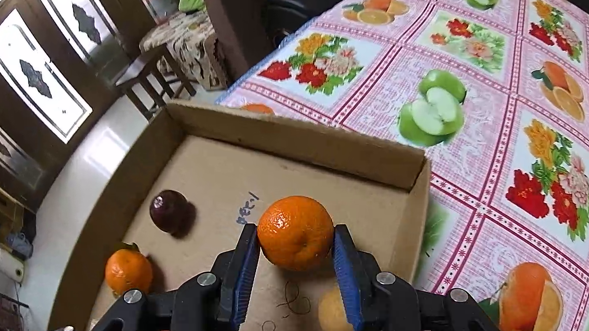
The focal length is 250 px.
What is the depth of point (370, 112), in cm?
18.7
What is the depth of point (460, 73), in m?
0.181
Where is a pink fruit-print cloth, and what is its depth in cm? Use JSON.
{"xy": [493, 138], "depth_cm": 14.5}
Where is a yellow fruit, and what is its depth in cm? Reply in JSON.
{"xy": [335, 315], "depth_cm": 9.9}
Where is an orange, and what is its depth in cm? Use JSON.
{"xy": [295, 237], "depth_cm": 10.6}
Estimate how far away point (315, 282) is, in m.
0.127
